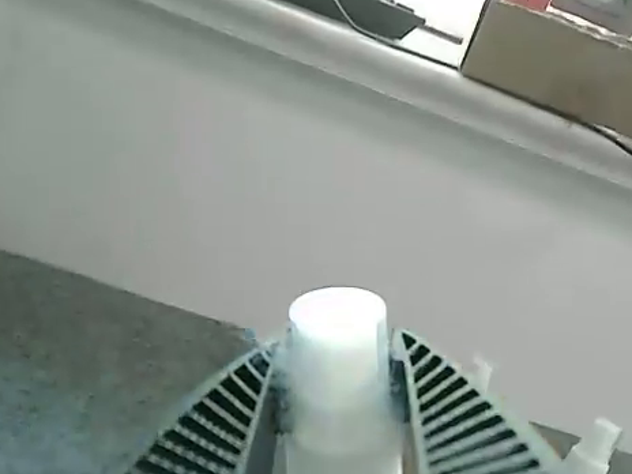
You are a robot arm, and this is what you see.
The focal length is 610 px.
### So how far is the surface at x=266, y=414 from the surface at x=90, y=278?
45.7 centimetres

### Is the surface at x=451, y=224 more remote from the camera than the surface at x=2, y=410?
yes

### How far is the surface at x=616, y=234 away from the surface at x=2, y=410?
46.0 centimetres

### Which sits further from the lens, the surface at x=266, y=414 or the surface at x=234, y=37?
the surface at x=234, y=37

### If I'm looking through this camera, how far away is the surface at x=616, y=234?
48.4 centimetres

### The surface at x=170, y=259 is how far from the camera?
51.6 centimetres

